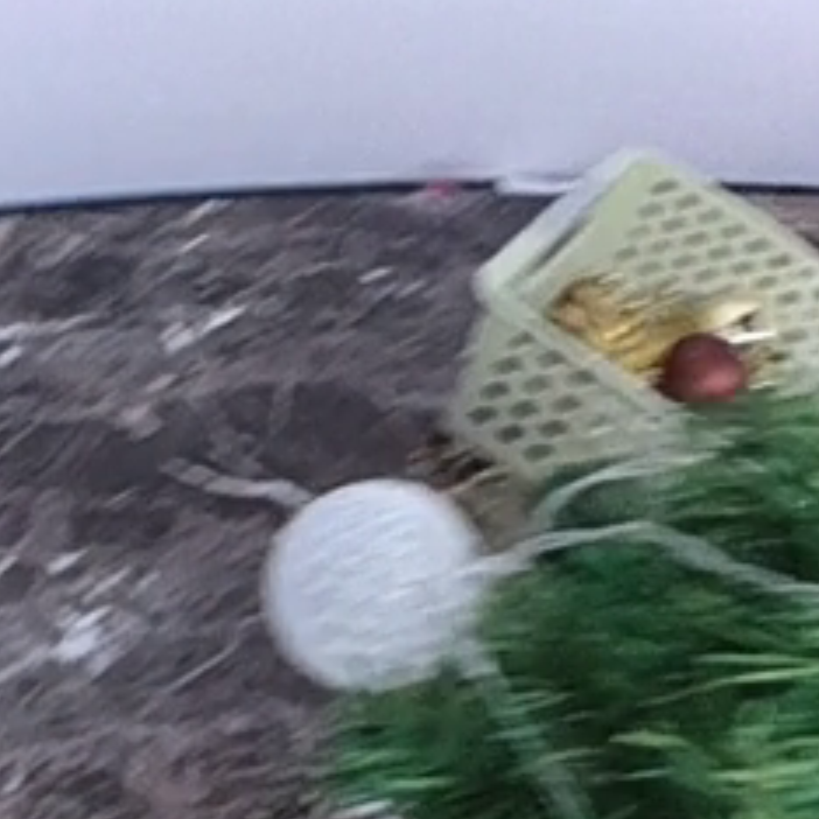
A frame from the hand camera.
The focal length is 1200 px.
Relative to the white ball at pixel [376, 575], is the pale green basket at pixel [547, 407] closer to or farther from the camera? Farther
Is the white ball narrow enough to fit between the fingers when they open to 3 centimetres? Yes or no? No
If the white ball stays put, which way does the pale green basket at pixel [547, 407] go to reach it, right or left? Left
Picture-wise, does getting the pale green basket at pixel [547, 407] to the white ball require moving it down or up? Down
